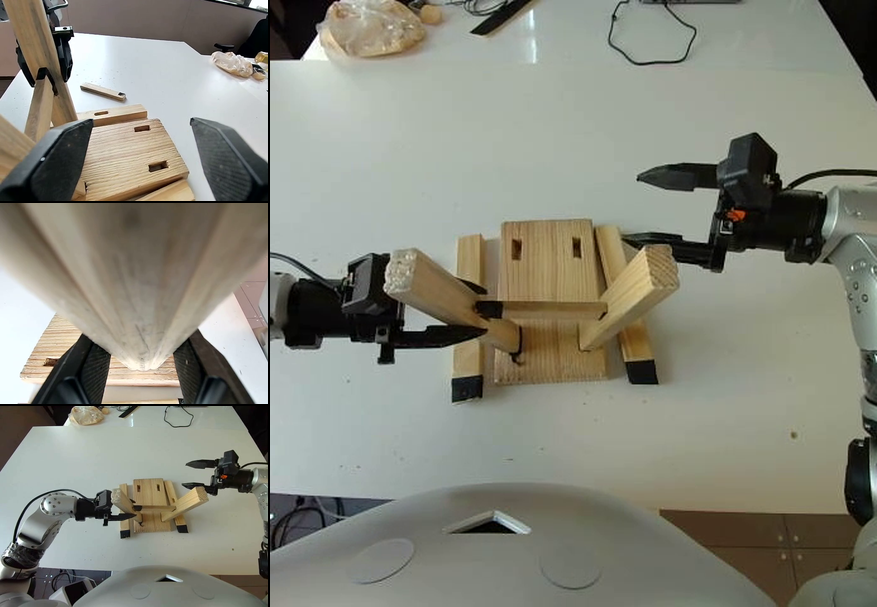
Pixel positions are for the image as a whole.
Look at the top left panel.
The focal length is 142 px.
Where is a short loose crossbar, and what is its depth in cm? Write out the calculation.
Position in the image: (102, 91)
Edge pixels: (81, 85), (126, 98)
Apparent size = sqrt((126 - 81)^2 + (98 - 85)^2) = 47 px
Actual size ≈ 13.1 cm
Depth = focal length * actual size / apparent size = 142 * 13.1 / 47 = 39.6 cm
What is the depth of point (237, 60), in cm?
62.8
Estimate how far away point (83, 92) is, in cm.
38.8
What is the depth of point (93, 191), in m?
0.188
